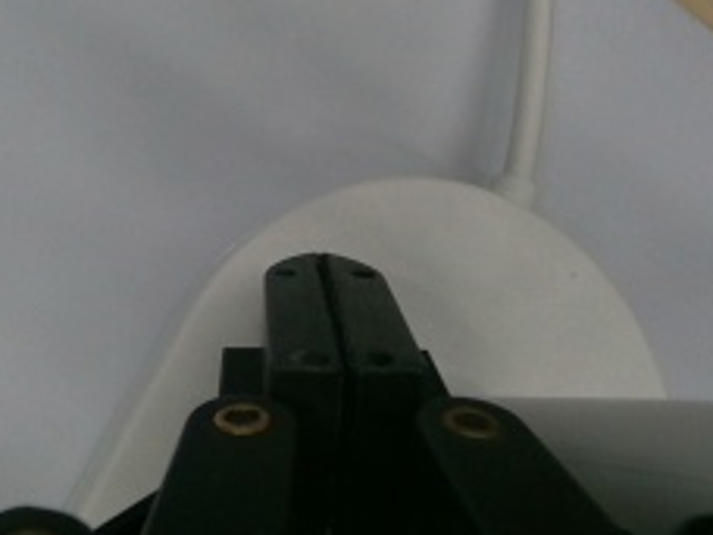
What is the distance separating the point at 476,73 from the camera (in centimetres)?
17.9

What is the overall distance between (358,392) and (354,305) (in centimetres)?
1.6

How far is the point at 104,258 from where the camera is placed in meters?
0.135

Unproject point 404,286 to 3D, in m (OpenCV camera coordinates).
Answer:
(0.008, 0.003, 0.128)

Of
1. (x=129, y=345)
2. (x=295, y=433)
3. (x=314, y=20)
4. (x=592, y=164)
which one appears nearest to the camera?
(x=295, y=433)

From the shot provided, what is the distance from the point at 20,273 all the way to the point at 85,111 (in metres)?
0.038

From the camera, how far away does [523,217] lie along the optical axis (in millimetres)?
144

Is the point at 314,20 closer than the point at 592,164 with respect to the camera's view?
Yes

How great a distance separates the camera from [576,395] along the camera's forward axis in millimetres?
138

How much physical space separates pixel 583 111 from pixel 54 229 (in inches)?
5.41

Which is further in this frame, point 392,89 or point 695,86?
point 695,86

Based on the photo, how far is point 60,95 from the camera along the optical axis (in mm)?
136

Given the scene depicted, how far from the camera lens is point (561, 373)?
138mm

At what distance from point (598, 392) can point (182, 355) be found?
0.084 meters

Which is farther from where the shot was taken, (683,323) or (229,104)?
(683,323)

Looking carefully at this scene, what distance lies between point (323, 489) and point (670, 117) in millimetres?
165

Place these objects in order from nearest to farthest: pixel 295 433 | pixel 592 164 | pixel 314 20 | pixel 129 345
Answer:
pixel 295 433 → pixel 129 345 → pixel 314 20 → pixel 592 164

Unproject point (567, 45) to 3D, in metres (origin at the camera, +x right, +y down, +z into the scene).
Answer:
(0.055, -0.059, 0.191)

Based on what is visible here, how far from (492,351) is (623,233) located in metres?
0.074

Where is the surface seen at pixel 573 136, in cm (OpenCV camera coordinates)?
(5.5, -3.4, 18.7)

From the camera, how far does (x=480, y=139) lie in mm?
176

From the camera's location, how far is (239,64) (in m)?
0.154

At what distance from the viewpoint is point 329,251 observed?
0.354ft
